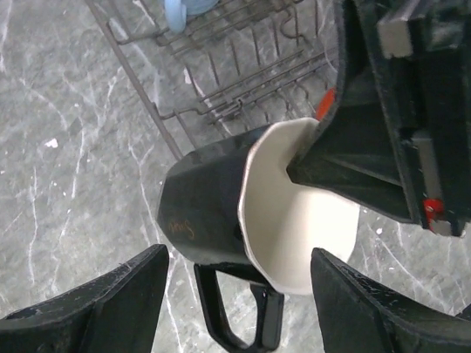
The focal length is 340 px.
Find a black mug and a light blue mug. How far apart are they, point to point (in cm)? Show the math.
Black mug: pixel (201, 192), depth ≈ 16.3 cm
Light blue mug: pixel (177, 22), depth ≈ 36.9 cm
Gap across the image ≈ 20.3 cm
Depth gap = 36.9 − 16.3 = 20.6 cm
Total distance = √(gap across the image² + depth gap²) = √(20.3² + 20.6²) = 28.9 cm
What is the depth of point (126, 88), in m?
0.41
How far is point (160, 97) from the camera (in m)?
0.41
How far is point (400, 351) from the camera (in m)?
0.08
